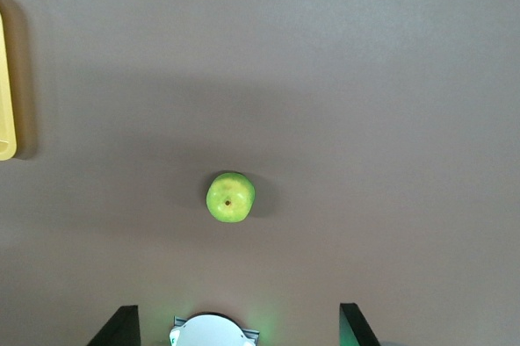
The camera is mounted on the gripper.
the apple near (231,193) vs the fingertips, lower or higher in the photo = higher
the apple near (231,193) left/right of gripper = left
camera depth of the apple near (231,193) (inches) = 21.2
